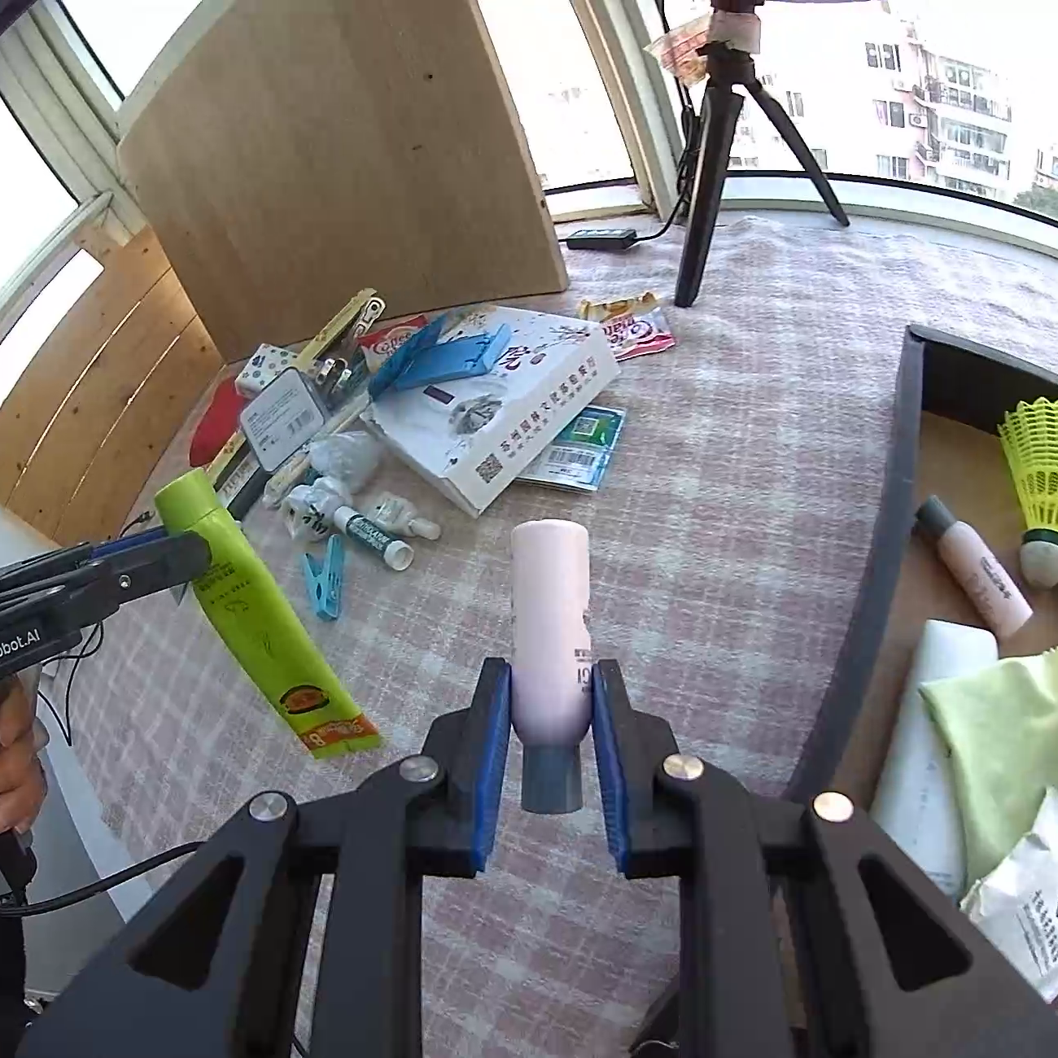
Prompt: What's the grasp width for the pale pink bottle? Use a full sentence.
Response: A grasp on the pale pink bottle requires a jaw opening of about 1.9 cm.

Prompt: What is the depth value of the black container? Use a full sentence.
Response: The range from the camera to the black container is 15.6 cm.

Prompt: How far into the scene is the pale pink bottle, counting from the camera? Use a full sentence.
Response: The z-distance from the camera to the pale pink bottle is 11.8 cm.

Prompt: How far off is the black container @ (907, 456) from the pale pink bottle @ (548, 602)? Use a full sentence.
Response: The Euclidean distance from the pale pink bottle to the black container measures 15.1 cm.

